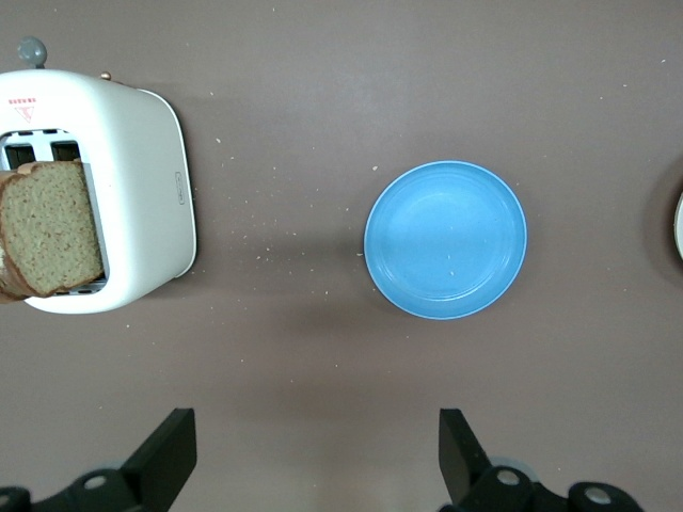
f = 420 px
Input: my fingertips and the blue plate located at x=446, y=226: how far apart?
A) 25 centimetres
B) 16 centimetres
C) 40 centimetres
Output: C)
Input: How far ahead of the fingertips is the white toaster located at x=58, y=114, measured along the gripper's pointing direction?
A) 20 centimetres
B) 4 centimetres
C) 43 centimetres
D) 9 centimetres
Output: A)
Input: Say the depth of the bread slice located at x=48, y=235.
A) 3 centimetres
B) 34 centimetres
C) 7 centimetres
D) 16 centimetres
Output: B)
